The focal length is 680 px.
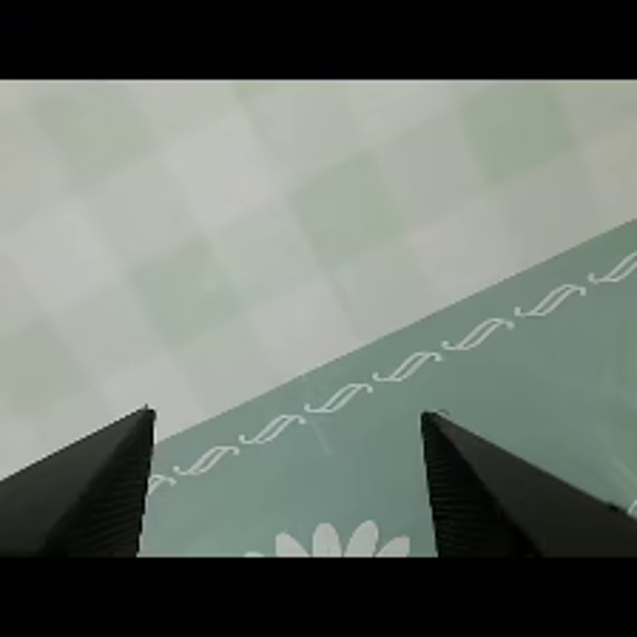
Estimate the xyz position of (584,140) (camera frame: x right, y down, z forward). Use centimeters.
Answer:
(12.2, -8.0, 28.9)

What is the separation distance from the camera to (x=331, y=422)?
322 mm

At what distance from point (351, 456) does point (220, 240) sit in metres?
0.120

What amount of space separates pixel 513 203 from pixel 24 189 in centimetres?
21.0

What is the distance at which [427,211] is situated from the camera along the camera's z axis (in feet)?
0.971

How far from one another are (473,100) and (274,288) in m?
0.115

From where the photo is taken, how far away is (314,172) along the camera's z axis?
0.290 m

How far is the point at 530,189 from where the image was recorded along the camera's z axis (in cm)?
29.4

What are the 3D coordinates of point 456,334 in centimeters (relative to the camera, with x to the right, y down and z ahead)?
(7.3, 0.2, 31.2)

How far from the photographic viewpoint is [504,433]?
326 mm

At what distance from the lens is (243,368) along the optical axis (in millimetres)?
314

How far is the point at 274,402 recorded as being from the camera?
1.048 feet

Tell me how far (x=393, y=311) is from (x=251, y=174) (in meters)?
0.087

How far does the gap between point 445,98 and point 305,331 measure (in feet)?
0.380

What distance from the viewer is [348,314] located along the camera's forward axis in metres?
0.308

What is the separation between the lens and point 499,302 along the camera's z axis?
0.308 m

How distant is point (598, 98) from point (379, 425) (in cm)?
17.0

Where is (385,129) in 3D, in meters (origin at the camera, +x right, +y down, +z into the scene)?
(0.037, -0.084, 0.286)
